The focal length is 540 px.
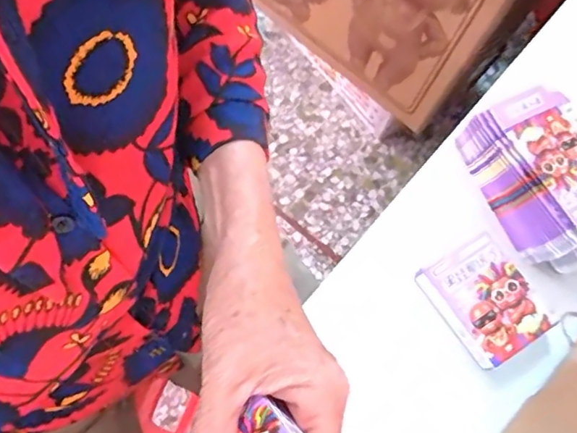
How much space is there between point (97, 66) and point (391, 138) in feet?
3.507

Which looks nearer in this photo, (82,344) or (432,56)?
(82,344)

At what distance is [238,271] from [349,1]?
807 mm

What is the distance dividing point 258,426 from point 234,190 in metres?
0.123

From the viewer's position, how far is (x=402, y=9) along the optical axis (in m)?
0.876

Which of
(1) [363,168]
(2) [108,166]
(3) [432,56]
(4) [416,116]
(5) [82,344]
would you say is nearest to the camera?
(2) [108,166]

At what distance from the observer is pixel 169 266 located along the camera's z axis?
0.411 metres

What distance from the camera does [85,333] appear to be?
0.977 ft

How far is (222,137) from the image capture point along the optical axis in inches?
11.98

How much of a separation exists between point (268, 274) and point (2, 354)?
0.480 ft

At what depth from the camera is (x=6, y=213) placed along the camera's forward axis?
229mm

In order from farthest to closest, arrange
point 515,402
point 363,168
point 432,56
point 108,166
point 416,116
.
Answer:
point 363,168 > point 416,116 > point 432,56 > point 515,402 > point 108,166

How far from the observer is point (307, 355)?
243mm

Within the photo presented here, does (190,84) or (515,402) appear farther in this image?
(515,402)

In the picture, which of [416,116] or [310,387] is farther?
[416,116]

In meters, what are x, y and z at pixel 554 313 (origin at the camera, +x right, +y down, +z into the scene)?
(0.204, 0.076, 0.433)

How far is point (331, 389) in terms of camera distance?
0.239m

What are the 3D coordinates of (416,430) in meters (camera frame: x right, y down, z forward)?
(0.106, 0.179, 0.454)

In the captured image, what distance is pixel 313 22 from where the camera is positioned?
1041 mm

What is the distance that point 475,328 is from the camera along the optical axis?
42.2 cm

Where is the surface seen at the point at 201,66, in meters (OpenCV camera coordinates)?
(-0.052, -0.088, 0.316)

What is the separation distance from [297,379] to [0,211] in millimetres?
151

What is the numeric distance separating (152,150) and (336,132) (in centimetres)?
100.0
